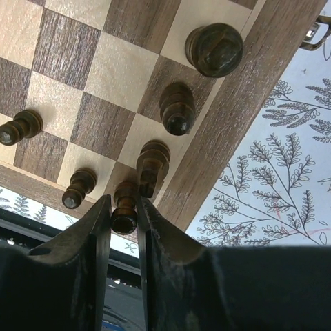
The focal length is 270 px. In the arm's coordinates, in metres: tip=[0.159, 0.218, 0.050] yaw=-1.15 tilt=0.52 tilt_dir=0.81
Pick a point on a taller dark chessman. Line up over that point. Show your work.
Taller dark chessman: pixel (152, 165)
Spot straight below the gripper: (122, 203)
Gap right in the picture ≈ 0.018 m
Gap up in the picture ≈ 0.029 m
Picture right, in the arm's axes = (cos(yaw), sin(yaw)) = (cos(-1.15), sin(-1.15)) = (0.408, -0.913)
Picture up, in the arm's axes = (-sin(yaw), cos(yaw)) = (0.913, 0.408)
Move = gap right × picture right + gap up × picture up = 0.018 × (0.408, -0.913) + 0.029 × (0.913, 0.408) = (0.034, -0.005) m
New position = tip + move = (0.159, 0.218) + (0.034, -0.005) = (0.193, 0.213) m
Distance to move = √(0.034² + (-0.005)²) = 0.034 m
Lined up before the move (within 0.02 m)? 0.034 ≥ 0.02, so no
